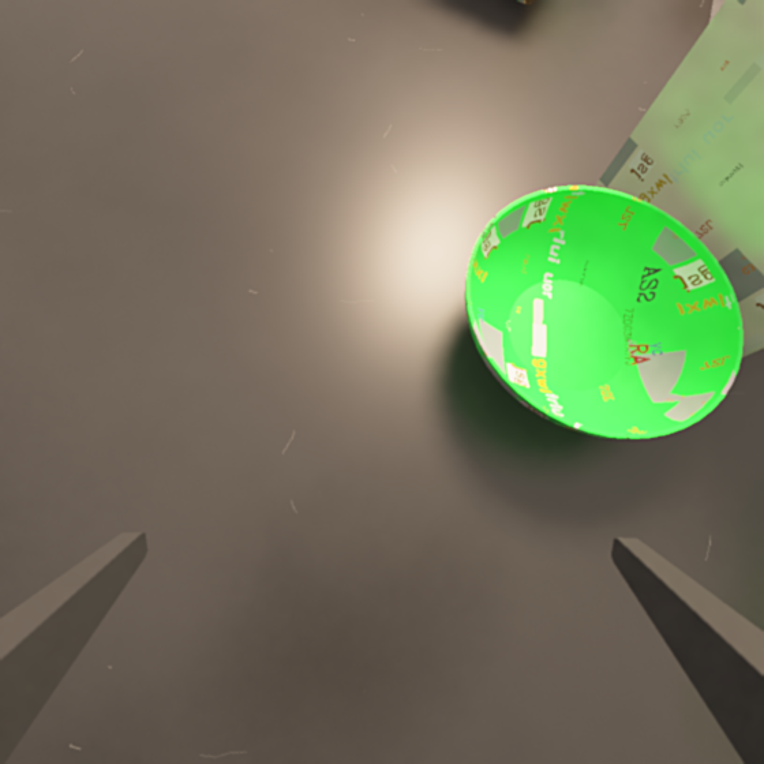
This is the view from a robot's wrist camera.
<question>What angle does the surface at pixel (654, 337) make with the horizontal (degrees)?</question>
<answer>36 deg.</answer>
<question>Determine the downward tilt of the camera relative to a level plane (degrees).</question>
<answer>71 deg.</answer>
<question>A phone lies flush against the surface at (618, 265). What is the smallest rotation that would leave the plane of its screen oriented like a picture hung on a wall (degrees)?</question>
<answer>51 deg.</answer>
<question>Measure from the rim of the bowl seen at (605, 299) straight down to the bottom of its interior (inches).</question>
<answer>1.1in.</answer>
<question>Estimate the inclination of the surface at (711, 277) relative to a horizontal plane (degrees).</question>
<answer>78 deg.</answer>
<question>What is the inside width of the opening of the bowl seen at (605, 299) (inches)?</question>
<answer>3.7in.</answer>
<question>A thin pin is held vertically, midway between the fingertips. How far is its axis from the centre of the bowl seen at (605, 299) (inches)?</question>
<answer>4.3in.</answer>
